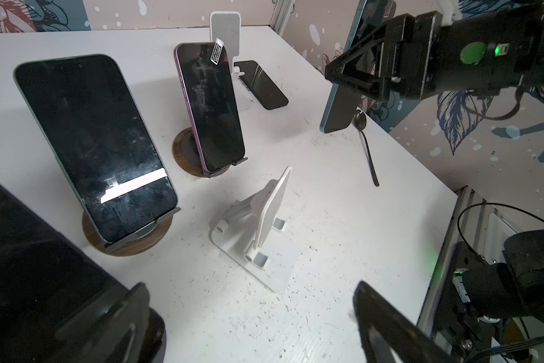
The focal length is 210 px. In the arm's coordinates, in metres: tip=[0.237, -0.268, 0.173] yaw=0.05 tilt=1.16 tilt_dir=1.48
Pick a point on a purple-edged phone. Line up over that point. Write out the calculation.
Purple-edged phone: at (206, 80)
Where the gripper would land: (200, 325)
Offset right in the picture ≈ -0.038 m, after correcting for the viewing angle (in raw pixels, the point is right of the landing spot)
Offset up in the picture ≈ 0.224 m
Picture right, in the arm's axes = (cos(yaw), sin(yaw)) = (cos(0.05), sin(0.05)) = (0.999, 0.050)
Picture up, in the arm's axes = (-sin(yaw), cos(yaw)) = (-0.050, 0.999)
Move = offset right * picture right + offset up * picture up = -0.038 * (0.999, 0.050) + 0.224 * (-0.050, 0.999) = (-0.049, 0.222) m
Target = tip + move = (0.237, -0.268) + (-0.049, 0.222) = (0.188, -0.046) m
Length of the move = sqrt((-0.049)^2 + 0.222^2) = 0.227 m
Lined up before the move (within 0.02 m)? 0.227 >= 0.02, so no
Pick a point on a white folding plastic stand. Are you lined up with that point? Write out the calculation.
White folding plastic stand: at (224, 20)
Where the gripper would land: (200, 325)
Offset right in the picture ≈ -0.028 m, after correcting for the viewing angle (in raw pixels, the point is right of the landing spot)
Offset up in the picture ≈ 0.389 m
Picture right, in the arm's axes = (cos(yaw), sin(yaw)) = (cos(0.05), sin(0.05)) = (0.999, 0.050)
Picture up, in the arm's axes = (-sin(yaw), cos(yaw)) = (-0.050, 0.999)
Move = offset right * picture right + offset up * picture up = -0.028 * (0.999, 0.050) + 0.389 * (-0.050, 0.999) = (-0.047, 0.387) m
Target = tip + move = (0.237, -0.268) + (-0.047, 0.387) = (0.190, 0.119) m
Length of the move = sqrt((-0.047)^2 + 0.387^2) = 0.390 m
Lined up (within 0.02 m)? 0.390 >= 0.02, so no
